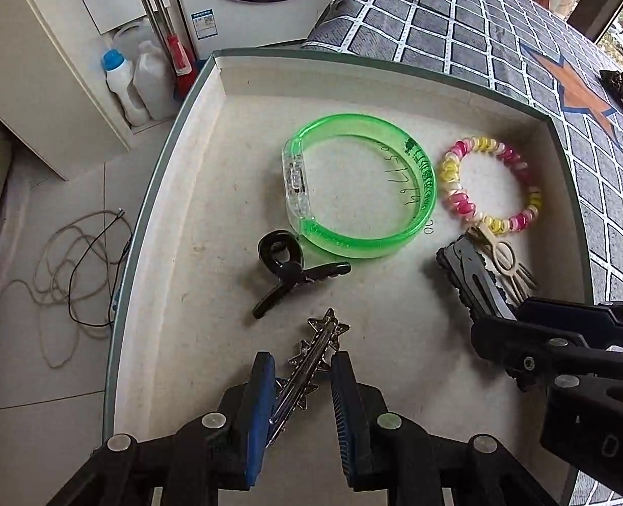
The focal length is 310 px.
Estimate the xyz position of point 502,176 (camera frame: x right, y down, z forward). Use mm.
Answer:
(116, -49, 163)

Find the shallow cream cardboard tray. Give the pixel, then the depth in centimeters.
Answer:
(219, 101), 16.8 centimeters

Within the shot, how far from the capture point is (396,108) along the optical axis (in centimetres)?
17.3

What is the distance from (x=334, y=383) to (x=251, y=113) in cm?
15.3

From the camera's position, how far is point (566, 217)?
13.4 centimetres

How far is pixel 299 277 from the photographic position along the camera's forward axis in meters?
0.12

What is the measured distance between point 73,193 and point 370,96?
3.311 feet

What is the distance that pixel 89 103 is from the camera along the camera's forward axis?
0.60 metres

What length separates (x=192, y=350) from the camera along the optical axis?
12.9 centimetres

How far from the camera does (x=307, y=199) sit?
137 millimetres

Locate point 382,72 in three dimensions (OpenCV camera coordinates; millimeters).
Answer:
(40, -102, 154)

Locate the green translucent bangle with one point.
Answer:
[361,187]

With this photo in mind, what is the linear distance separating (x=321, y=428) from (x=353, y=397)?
44 mm

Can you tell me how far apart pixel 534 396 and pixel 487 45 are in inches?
11.58

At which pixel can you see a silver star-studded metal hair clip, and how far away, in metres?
(308, 371), 0.121 metres

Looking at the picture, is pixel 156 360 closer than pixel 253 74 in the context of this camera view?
Yes

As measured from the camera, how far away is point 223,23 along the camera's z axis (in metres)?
0.79

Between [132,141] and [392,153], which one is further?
[132,141]

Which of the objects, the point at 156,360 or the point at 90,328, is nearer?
the point at 156,360

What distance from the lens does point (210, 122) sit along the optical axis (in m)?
0.16
